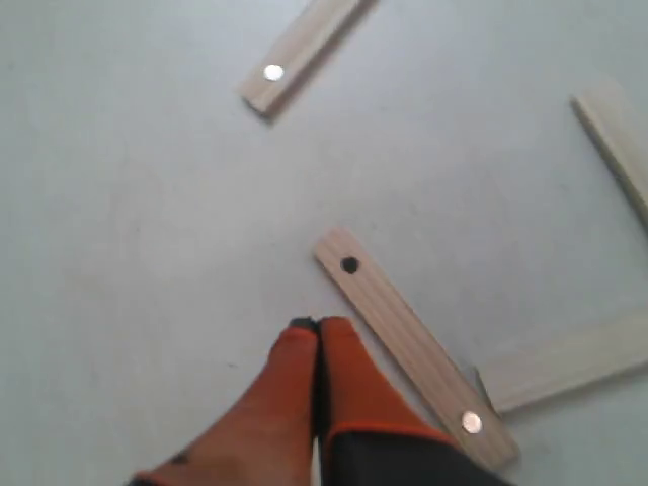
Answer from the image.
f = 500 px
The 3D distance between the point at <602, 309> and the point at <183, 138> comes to 20 centimetres.
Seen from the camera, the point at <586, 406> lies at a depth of 20 centimetres.
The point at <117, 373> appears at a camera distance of 23 centimetres.
